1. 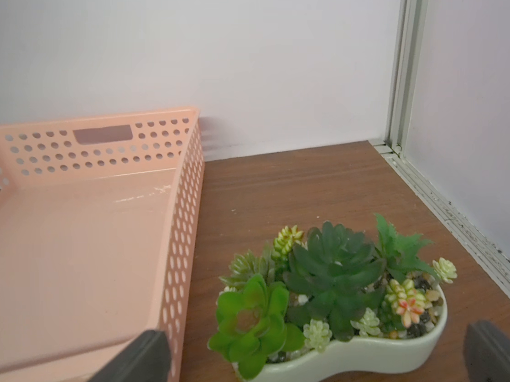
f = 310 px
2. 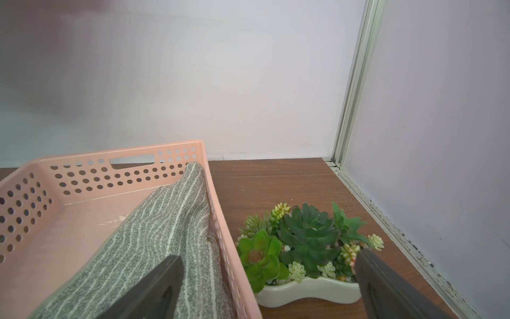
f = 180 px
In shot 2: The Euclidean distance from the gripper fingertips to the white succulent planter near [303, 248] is 10.4 cm.
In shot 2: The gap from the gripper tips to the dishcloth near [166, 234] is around 17.7 cm.
